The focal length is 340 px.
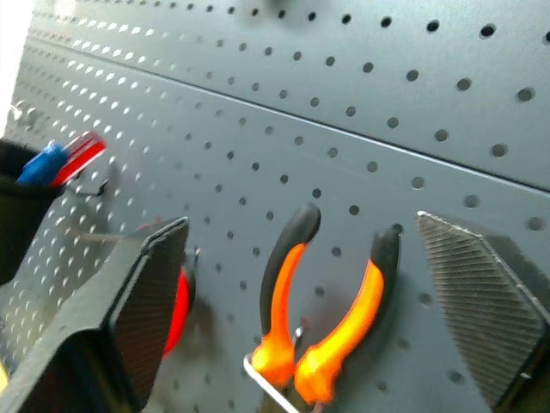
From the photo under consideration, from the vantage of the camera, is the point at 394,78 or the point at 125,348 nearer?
the point at 125,348

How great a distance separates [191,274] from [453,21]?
214 mm

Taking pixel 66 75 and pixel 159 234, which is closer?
pixel 159 234

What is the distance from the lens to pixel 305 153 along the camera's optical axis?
19.8 centimetres

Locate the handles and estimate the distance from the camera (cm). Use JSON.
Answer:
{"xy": [352, 324], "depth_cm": 15.3}

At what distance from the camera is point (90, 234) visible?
0.328 metres

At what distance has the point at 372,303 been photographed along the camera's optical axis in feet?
0.490

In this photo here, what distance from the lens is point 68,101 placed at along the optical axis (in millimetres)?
386

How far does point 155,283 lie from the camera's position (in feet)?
0.247

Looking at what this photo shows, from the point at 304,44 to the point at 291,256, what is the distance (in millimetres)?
133

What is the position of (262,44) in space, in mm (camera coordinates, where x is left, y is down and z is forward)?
(6, -107, 223)

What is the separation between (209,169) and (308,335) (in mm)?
129

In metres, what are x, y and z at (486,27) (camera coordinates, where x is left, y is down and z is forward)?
(-0.096, -0.080, 0.151)

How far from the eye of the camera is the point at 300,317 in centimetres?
19.1

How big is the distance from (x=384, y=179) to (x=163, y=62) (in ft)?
0.698

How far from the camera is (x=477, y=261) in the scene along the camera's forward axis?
0.074 m

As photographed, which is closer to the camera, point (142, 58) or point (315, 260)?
point (315, 260)

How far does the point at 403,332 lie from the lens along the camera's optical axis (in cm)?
16.0
